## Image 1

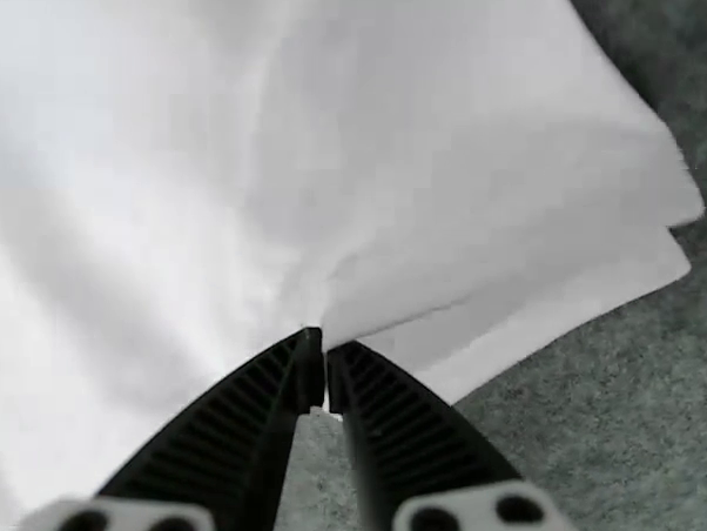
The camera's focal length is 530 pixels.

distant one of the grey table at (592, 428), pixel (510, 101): the grey table at (592, 428)
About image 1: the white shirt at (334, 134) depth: 14.3 cm
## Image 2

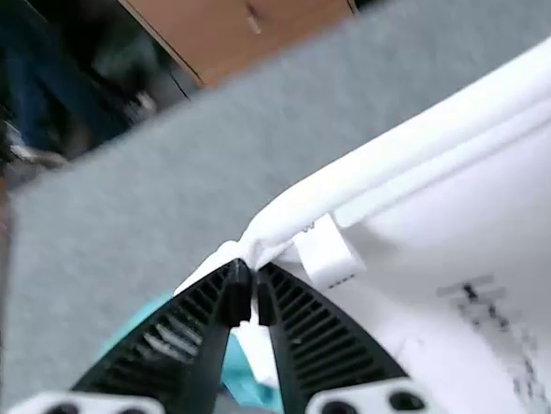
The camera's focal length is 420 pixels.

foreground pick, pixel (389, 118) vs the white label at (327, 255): the white label at (327, 255)
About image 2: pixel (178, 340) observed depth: 9.8 cm
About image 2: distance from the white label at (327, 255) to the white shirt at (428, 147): 4.7 cm
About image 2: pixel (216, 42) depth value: 123.8 cm
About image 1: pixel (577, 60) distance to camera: 13.2 cm
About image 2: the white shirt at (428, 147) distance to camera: 13.0 cm
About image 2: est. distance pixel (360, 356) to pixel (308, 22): 122.3 cm
